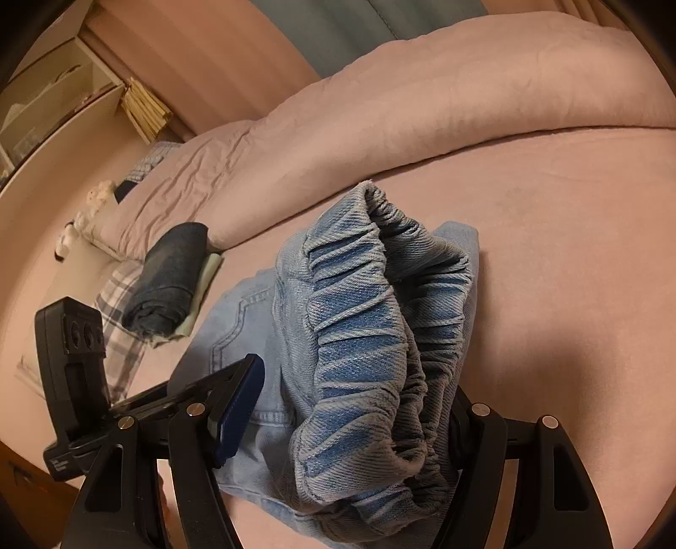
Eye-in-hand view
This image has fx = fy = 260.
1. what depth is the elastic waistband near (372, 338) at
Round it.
Maybe 7 centimeters.
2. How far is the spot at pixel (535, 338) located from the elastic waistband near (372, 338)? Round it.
The distance is about 12 centimeters.
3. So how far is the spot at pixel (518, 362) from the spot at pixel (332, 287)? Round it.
My estimate is 12 centimeters.
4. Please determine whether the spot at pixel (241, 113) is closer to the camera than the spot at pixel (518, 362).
No.
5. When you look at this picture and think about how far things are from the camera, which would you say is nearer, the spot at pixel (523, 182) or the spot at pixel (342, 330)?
The spot at pixel (342, 330) is the nearer one.
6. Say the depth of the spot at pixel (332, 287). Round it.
Around 8 centimeters.
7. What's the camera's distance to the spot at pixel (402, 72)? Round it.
Estimated at 39 centimeters.
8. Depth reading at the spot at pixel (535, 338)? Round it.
Estimated at 12 centimeters.
